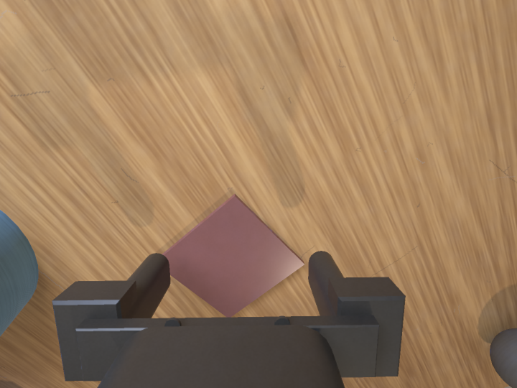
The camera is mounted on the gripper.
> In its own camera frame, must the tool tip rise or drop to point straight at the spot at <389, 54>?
up
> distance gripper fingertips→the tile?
0.022 metres
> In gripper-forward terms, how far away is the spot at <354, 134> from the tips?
0.013 metres
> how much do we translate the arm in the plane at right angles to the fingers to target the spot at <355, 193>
right by 0.063 metres, up by 0.035 metres
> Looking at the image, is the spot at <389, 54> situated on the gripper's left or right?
right
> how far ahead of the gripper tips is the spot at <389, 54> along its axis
0.006 metres
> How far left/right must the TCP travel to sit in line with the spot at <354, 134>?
right by 0.058 metres
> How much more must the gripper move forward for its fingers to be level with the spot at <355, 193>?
0.021 metres
